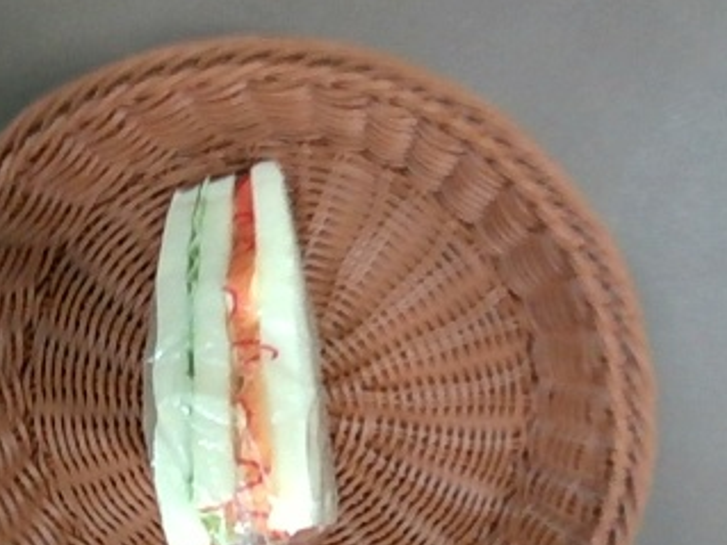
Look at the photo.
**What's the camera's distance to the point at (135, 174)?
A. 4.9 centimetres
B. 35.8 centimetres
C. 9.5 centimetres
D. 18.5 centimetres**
B. 35.8 centimetres

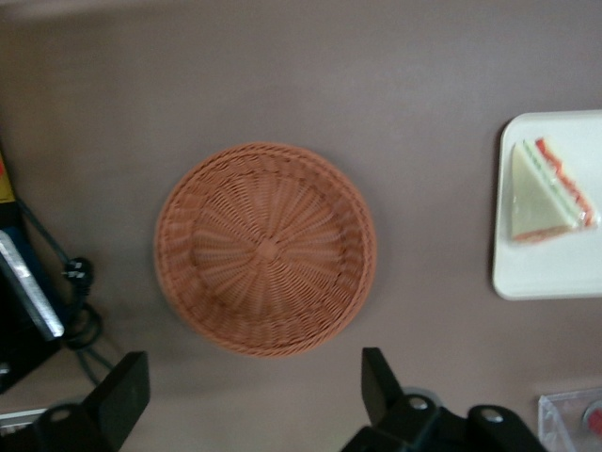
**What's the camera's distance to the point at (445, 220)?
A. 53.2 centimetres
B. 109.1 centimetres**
A. 53.2 centimetres

